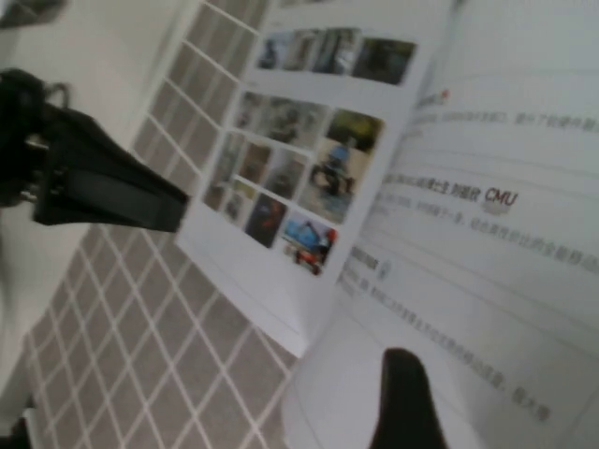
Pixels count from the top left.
The z-distance from the camera to pixel (531, 339) is 0.176m.
Looking at pixel (270, 175) and pixel (497, 368), what sits nearer the lens is pixel (497, 368).
From the viewpoint of this photo, pixel (385, 133) is 0.292m away.
Pixel (495, 32) sits 0.240m from the camera.
The depth of pixel (34, 292) is 0.652m.
The depth of pixel (345, 42) is 0.340m.
